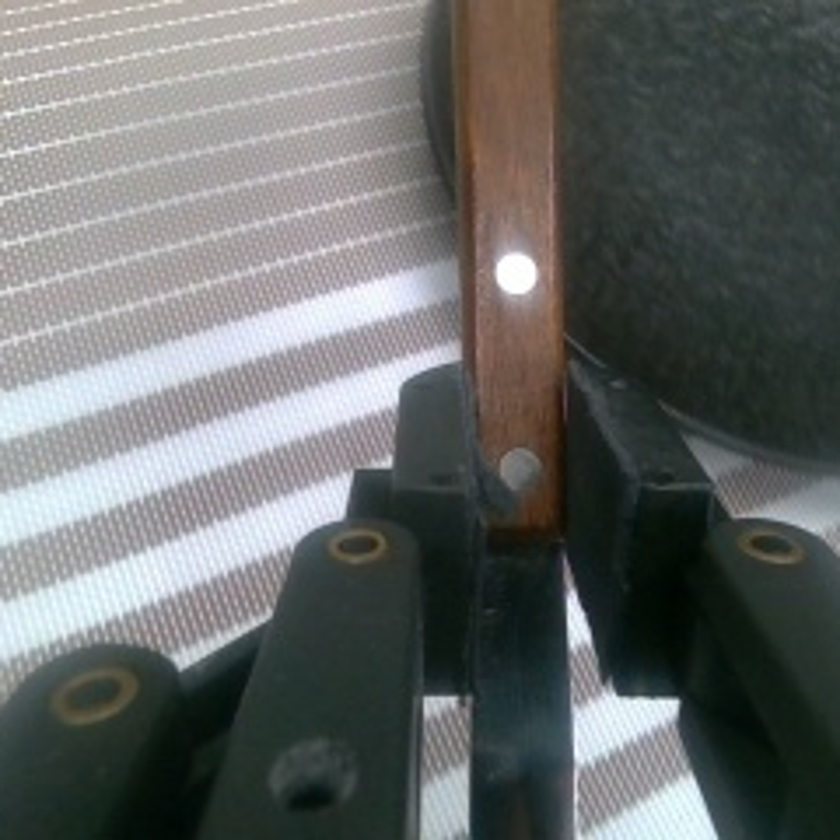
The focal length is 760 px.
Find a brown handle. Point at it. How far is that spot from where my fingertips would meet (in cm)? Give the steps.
Where the fingertips would meet: pixel (509, 434), depth ≈ 11.2 cm
Brown handle: pixel (509, 225), depth ≈ 10.0 cm
Ahead = object depth − fingertip depth = 10.0 − 11.2 = -1.2 cm
Right of the fingertips ≈ -0.1 cm
Down from the fingertips ≈ -2.8 cm
Straight-line distance = √(ahead² + right² + down²) = √((-1.2)² + (-0.1)² + (-2.8)²) = 3.0 cm
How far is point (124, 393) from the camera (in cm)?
17.5
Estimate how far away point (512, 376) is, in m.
0.100
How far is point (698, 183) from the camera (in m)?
0.212
